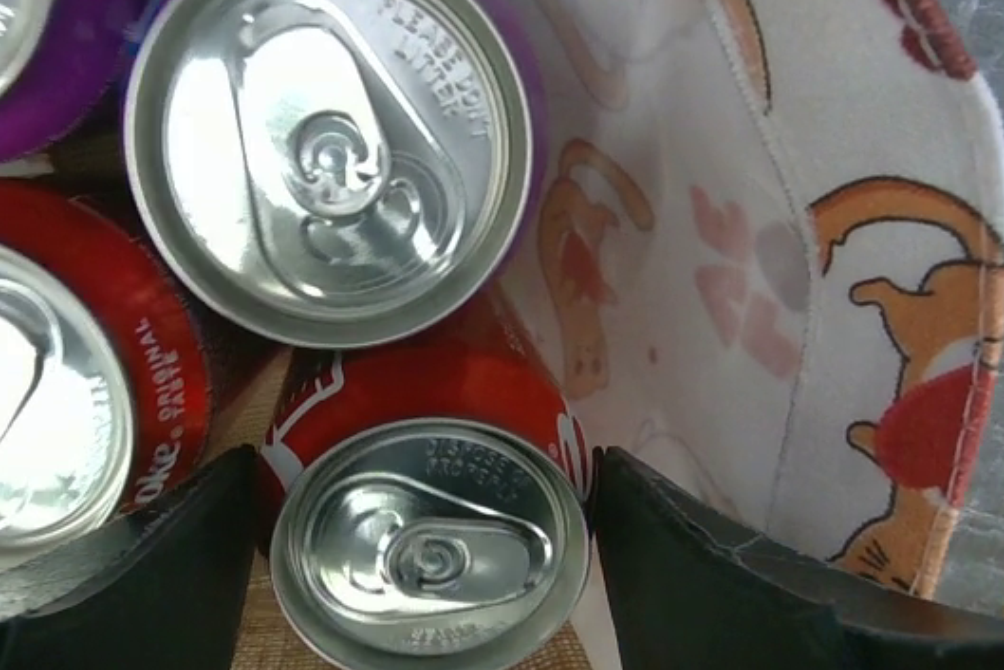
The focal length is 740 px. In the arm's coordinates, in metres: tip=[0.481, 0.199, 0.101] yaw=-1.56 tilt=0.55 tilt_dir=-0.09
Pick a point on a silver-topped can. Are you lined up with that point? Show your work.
Silver-topped can: at (333, 109)
Spot straight below the gripper: (423, 471)
Error right in the picture ≈ -0.014 m
Error up in the picture ≈ 0.068 m
Picture right, in the arm's axes = (cos(yaw), sin(yaw)) = (cos(-1.56), sin(-1.56)) = (0.011, -1.000)
Picture up, in the arm's axes = (-sin(yaw), cos(yaw)) = (1.000, 0.011)
Move = error right · picture right + error up · picture up = -0.014 · (0.011, -1.000) + 0.068 · (1.000, 0.011) = (0.068, 0.015) m
Goal = tip + move = (0.481, 0.199) + (0.068, 0.015) = (0.549, 0.214) m
Distance to move = √(0.068² + 0.015²) = 0.070 m
Lined up (within 0.02 m)? 0.070 ≥ 0.02, so no
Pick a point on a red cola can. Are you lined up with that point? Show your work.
Red cola can: at (35, 380)
Spot straight below the gripper: (423, 471)
Error right in the picture ≈ -0.059 m
Error up in the picture ≈ 0.031 m
Picture right, in the arm's axes = (cos(yaw), sin(yaw)) = (cos(-1.56), sin(-1.56)) = (0.011, -1.000)
Picture up, in the arm's axes = (-sin(yaw), cos(yaw)) = (1.000, 0.011)
Move = error right · picture right + error up · picture up = -0.059 · (0.011, -1.000) + 0.031 · (1.000, 0.011) = (0.030, 0.059) m
Goal = tip + move = (0.481, 0.199) + (0.030, 0.059) = (0.511, 0.258) m
Distance to move = √(0.030² + 0.059²) = 0.066 m
Lined up (within 0.02 m)? 0.066 ≥ 0.02, so no
